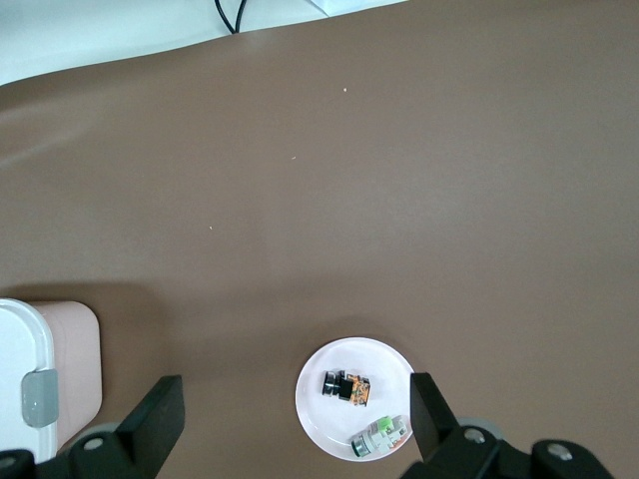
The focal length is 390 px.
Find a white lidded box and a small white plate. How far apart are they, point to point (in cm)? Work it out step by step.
White lidded box: pixel (40, 378), depth ≈ 45.6 cm
Small white plate: pixel (327, 424), depth ≈ 58.3 cm
Offset across the image ≈ 36.3 cm
Depth offset = 58.3 - 45.6 = 12.7 cm
Total distance = √(offset across the image² + depth offset²) = √(36.3² + 12.7²) = 38.5 cm
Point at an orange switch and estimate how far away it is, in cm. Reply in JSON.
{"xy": [346, 388], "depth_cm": 55.2}
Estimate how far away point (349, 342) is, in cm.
57.6
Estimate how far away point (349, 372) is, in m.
0.580
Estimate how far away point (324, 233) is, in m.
0.585
